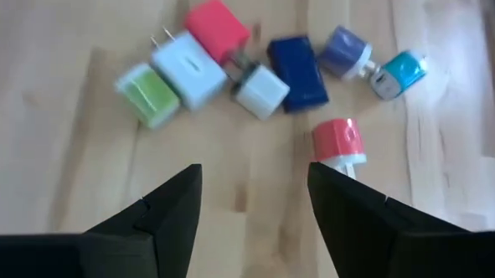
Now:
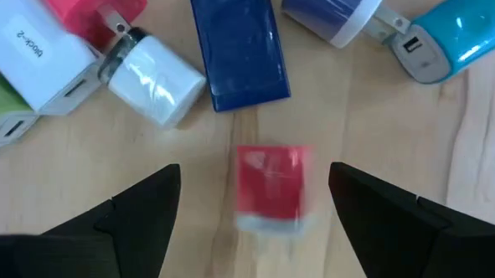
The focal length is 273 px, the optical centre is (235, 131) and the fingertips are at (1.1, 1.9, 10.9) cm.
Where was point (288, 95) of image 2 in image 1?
[328, 100]
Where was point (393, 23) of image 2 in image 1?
[372, 68]
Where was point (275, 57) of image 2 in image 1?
[320, 81]
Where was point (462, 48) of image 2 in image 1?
[405, 78]
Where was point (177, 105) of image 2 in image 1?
[276, 103]
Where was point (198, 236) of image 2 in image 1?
[278, 192]
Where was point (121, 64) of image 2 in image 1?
[246, 79]
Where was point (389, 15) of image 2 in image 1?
[371, 64]
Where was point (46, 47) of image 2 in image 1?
[202, 67]
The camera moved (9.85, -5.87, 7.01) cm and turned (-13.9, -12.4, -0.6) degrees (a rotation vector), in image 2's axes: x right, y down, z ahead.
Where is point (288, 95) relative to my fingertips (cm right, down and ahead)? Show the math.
Same point in image 1: (328, 100)
Lens distortion: small
Corrected for the turn = (328, 100) rotated by (13.9, 12.4, 0.6) degrees = (410, 23)
Disparity in x = 410 - 288 = 122 px
Pixels from centre = 410 - 235 = 175 px
Depth = (focal length · move right - pixels from centre · move ahead) / disparity = (273 · 9.85 - 175 · 7.01) / 122 = (2689.05 - 1226.75) / 122 = 1462.3 / 122 = 12.0 cm
Right of the camera = (x - centre x) · depth / focal length = (288 - 235) · 12.0 / 273 = 2.3 cm
Down from the camera = (y - centre y) · depth / focal length = (95 - 131) · 12.0 / 273 = -1.6 cm
From the fingertips = (right, down, depth) - fingertips = (2.3, -1.6, 12.0) - (1.1, 1.9, 10.9) = (1.2, -3.5, 1.1) cm
If I closed now, would that point be between the fingertips? no
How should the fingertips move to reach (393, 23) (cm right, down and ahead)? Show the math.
Same point in image 1: (372, 68)
Lens distortion: small
Corrected for the turn = (372, 68) rotated by (13.9, 12.4, 0.6) degrees = (478, -23)
Disparity in x = 478 - 393 = 85 px
Pixels from centre = 478 - 235 = 243 px
Depth = (focal length · move right - pixels from centre · move ahead) / disparity = (273 · 9.85 - 243 · 7.01) / 85 = (2689.05 - 1703.43) / 85 = 985.62 / 85 = 11.6 cm
Right of the camera = (x - centre x) · depth / focal length = (393 - 235) · 11.6 / 273 = 6.7 cm
Down from the camera = (y - centre y) · depth / focal length = (23 - 131) · 11.6 / 273 = -4.6 cm
From the fingertips = (right, down, depth) - fingertips = (6.7, -4.6, 11.6) - (1.1, 1.9, 10.9) = (5.6, -6.5, 0.7) cm
If I closed now, would that point be between the fingertips? no
